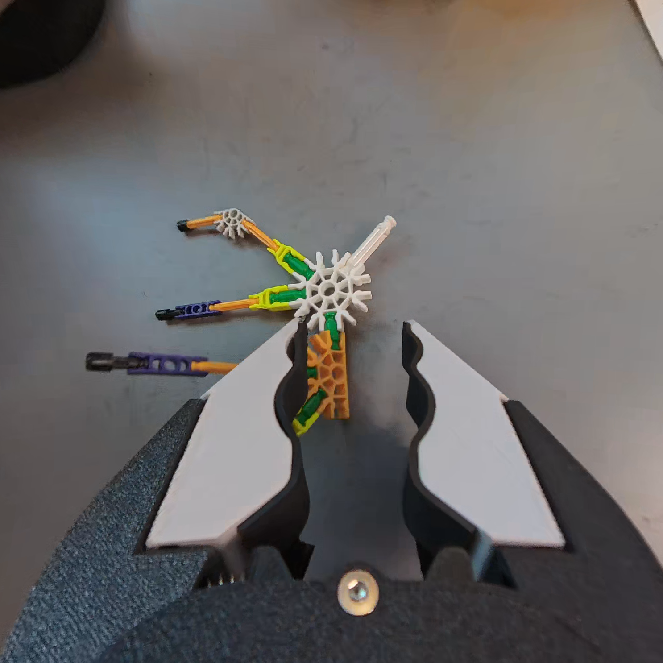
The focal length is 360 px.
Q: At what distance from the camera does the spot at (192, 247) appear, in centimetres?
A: 19.6cm
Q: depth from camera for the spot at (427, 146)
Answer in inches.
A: 7.4in
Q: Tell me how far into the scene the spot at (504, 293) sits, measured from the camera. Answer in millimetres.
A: 157mm
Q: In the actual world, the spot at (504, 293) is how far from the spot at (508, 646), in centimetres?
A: 14.0cm
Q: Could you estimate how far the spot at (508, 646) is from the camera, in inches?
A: 1.6in
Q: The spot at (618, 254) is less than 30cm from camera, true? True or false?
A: true
